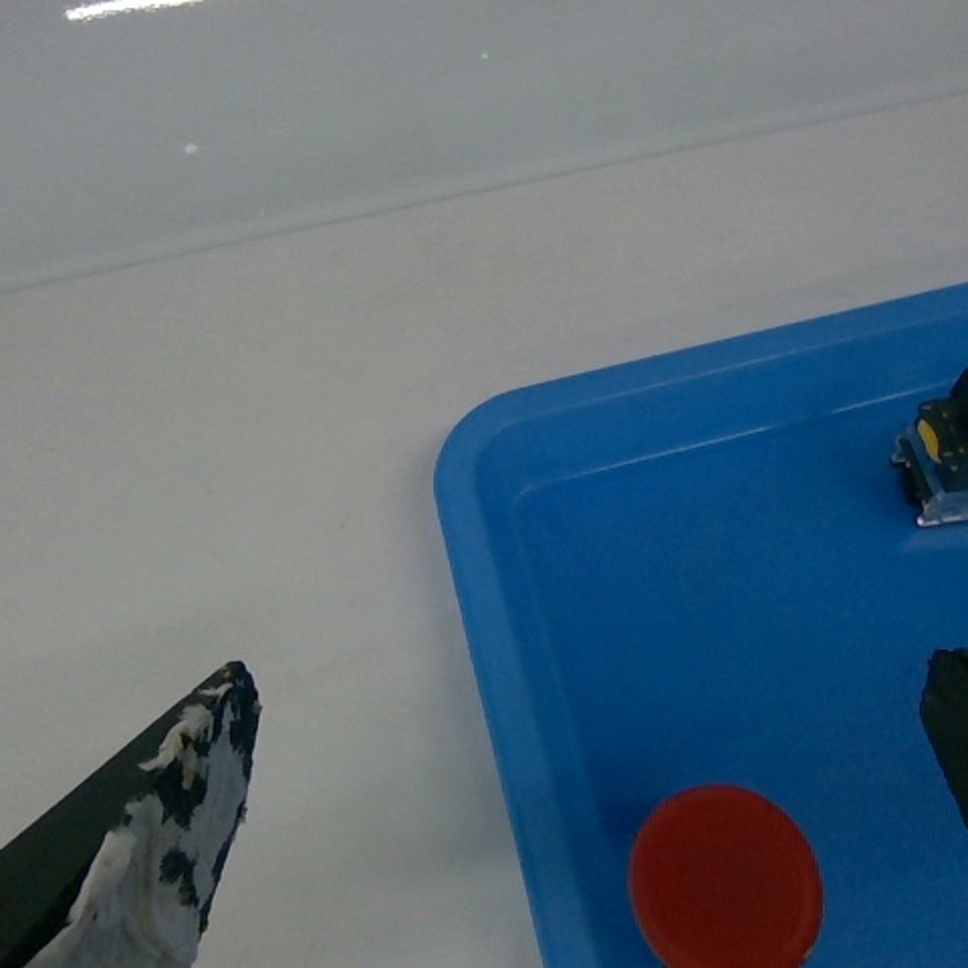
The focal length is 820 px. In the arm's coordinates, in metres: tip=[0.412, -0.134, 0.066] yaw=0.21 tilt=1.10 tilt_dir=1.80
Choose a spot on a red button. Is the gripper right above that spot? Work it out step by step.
Red button: pixel (724, 882)
Going straight down, the gripper lands at: (595, 873)
Offset right in the image ≈ 0.024 m
Offset up in the image ≈ -0.010 m
Image right, in the arm's axes = (cos(yaw), sin(yaw)) = (cos(0.21), sin(0.21)) = (0.978, 0.208)
Image up, in the arm's axes = (-sin(yaw), cos(yaw)) = (-0.208, 0.978)
Move = offset right × image right + offset up × image up = 0.024 × (0.978, 0.208) + (-0.010) × (-0.208, 0.978) = (0.026, -0.005) m
Target = tip + move = (0.412, -0.134) + (0.026, -0.005) = (0.438, -0.139) m
Distance to move = √(0.026² + (-0.005)²) = 0.026 m
Lined up (within 0.02 m)? 0.026 ≥ 0.02, so no
